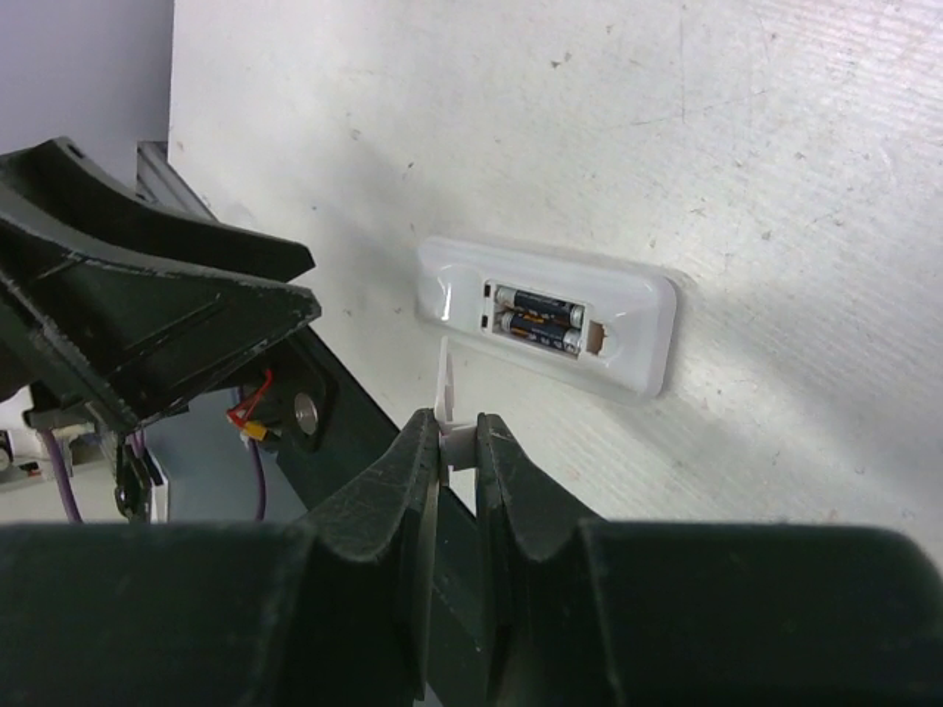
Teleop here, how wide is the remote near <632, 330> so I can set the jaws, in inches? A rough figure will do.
2 inches.
